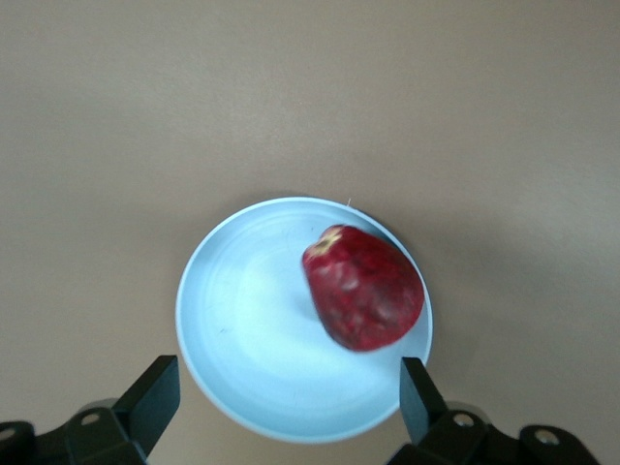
wrist-cam vertical offset from the tool axis to the apple near <366, 290> - 1.1 inches up
range to the blue plate near <259, 353> from gripper tips - 6.4 inches
side offset from the fingertips to the apple near <366, 290> - 1.6 inches right
gripper approach distance the apple near <366, 290> - 2.1 inches
